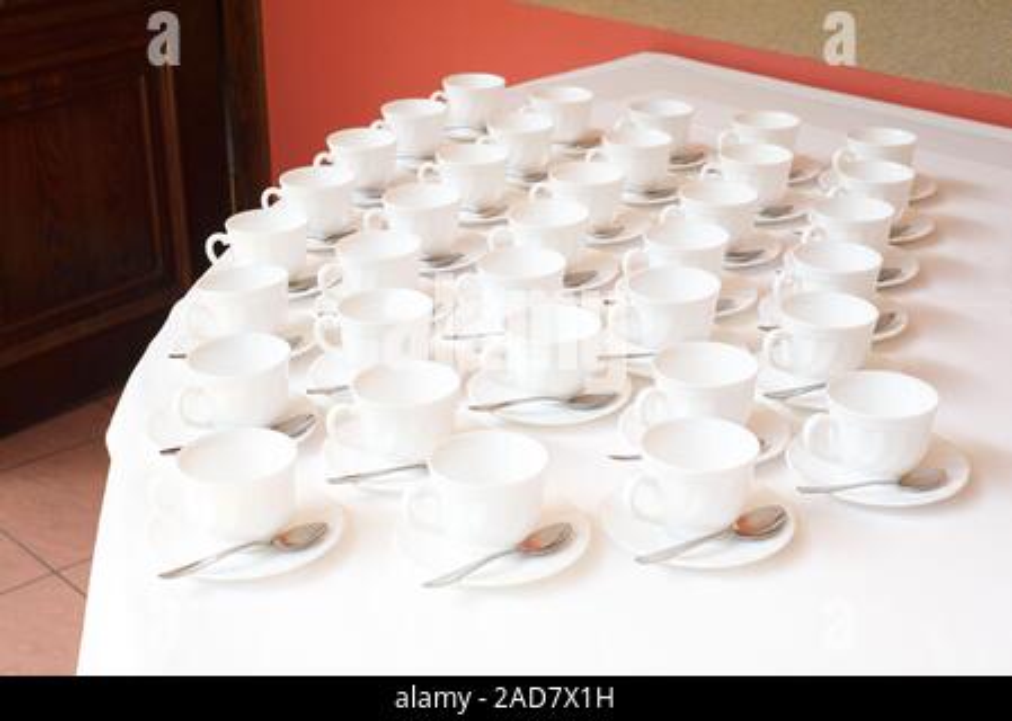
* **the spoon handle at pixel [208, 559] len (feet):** 0.3
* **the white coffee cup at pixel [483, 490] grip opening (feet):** 0.3
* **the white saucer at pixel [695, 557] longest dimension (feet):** 0.4
